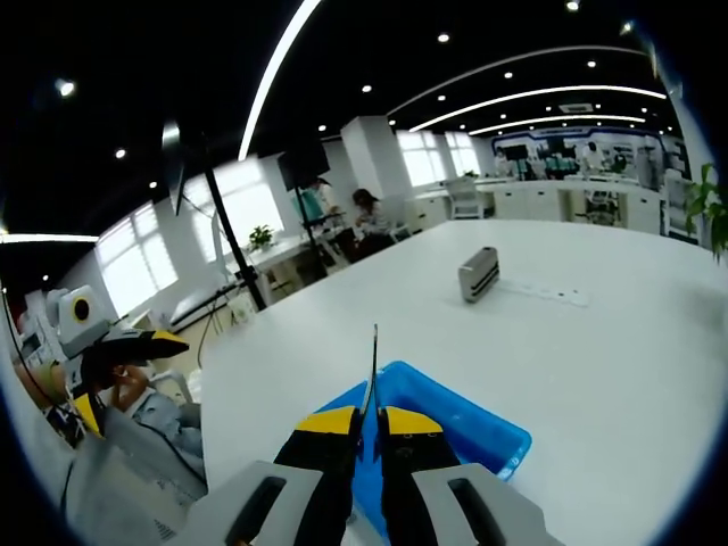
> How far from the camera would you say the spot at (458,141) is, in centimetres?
554
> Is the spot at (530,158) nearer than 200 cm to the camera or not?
no
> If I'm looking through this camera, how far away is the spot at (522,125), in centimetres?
406
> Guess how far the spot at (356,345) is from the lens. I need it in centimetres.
39
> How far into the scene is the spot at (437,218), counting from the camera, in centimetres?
312
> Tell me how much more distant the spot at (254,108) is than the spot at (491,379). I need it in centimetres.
161
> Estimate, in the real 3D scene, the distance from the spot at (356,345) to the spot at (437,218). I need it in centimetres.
310
